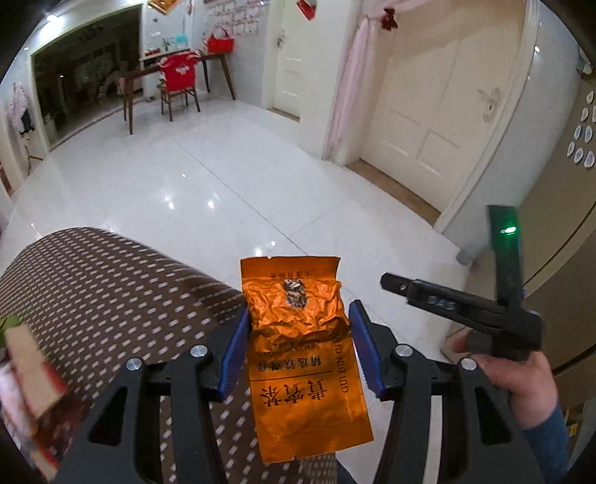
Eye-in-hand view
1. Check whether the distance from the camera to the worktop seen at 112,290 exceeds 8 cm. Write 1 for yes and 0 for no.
1
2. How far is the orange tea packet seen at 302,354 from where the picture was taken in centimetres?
10.6 cm
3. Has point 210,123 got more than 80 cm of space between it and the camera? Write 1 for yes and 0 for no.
1
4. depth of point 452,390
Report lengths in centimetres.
5.7 cm
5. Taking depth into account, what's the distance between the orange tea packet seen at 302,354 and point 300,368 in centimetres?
0.7 cm
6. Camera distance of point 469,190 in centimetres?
104.4 cm
